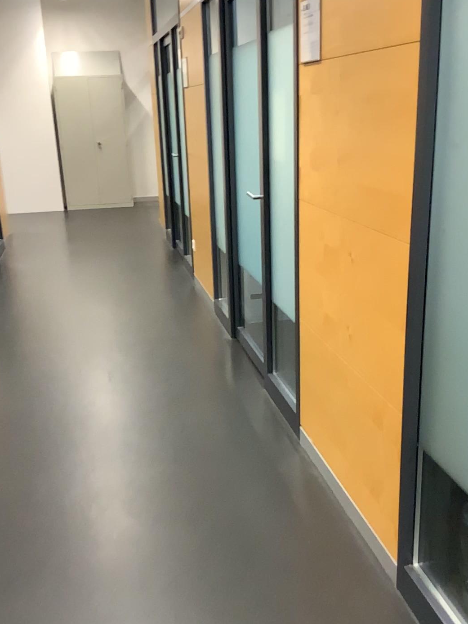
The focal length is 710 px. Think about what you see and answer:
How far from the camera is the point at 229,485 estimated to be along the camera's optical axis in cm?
285

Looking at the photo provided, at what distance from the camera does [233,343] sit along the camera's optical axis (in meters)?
4.48

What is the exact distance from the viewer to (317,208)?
2.52 metres

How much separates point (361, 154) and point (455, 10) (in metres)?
0.58

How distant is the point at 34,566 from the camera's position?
7.74 ft

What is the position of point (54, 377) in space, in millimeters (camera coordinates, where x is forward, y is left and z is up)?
(4052, 1021, -374)

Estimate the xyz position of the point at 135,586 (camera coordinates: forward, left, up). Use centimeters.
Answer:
(224, 31, -87)

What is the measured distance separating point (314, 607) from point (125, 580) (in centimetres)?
61

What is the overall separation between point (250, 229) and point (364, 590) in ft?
7.80

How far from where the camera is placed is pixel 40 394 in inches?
150

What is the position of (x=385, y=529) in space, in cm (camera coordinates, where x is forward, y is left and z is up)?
(223, -47, -68)

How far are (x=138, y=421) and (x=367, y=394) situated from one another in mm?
1498

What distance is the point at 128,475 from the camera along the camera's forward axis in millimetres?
2947

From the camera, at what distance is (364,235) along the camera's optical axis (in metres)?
2.23

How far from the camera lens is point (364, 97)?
7.06ft

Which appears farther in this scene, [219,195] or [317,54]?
[219,195]

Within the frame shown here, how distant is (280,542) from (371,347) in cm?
78

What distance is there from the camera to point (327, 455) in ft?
9.19

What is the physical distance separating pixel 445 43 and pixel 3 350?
11.6 feet
